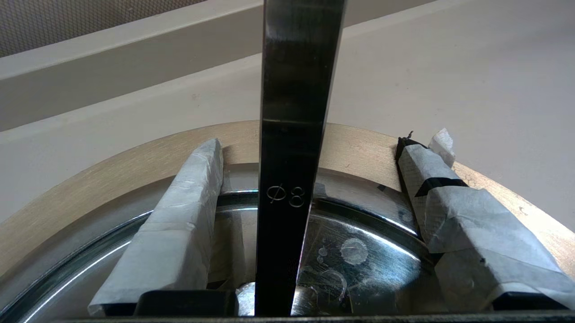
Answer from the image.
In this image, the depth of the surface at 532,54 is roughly 14.0 cm.
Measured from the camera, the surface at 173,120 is 14.7 cm away.
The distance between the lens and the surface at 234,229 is 10.5 cm.
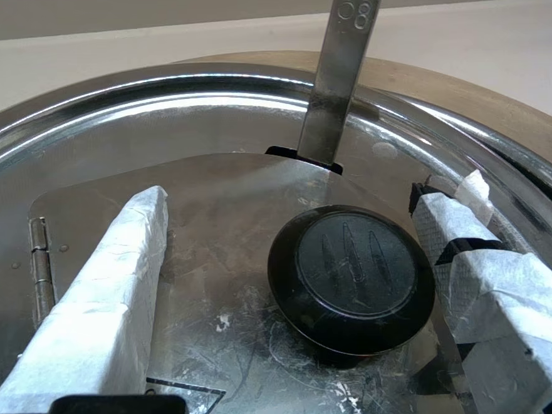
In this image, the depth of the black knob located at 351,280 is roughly 9.8 cm.
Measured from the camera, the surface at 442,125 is 14.4 cm away.
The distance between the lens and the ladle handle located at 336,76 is 13.7 cm.
